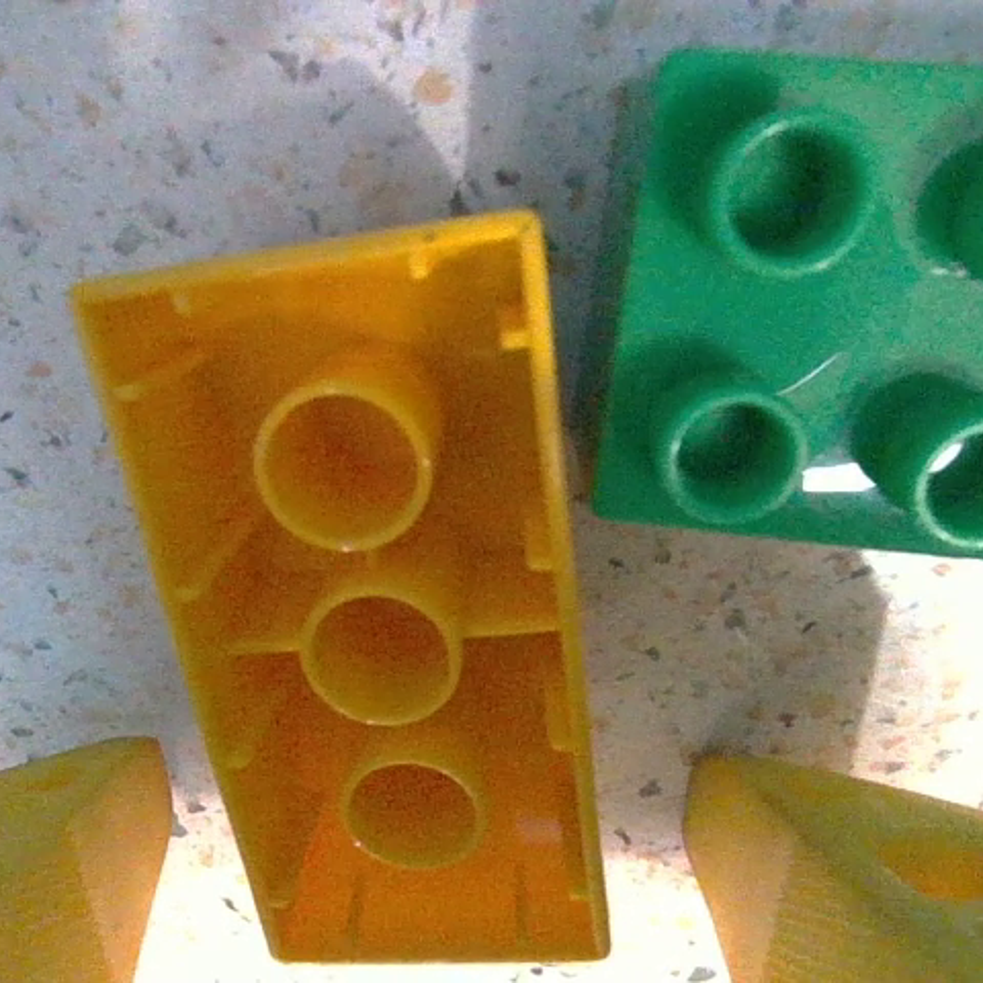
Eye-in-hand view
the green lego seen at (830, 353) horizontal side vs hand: right
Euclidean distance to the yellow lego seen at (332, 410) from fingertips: 4.8 centimetres
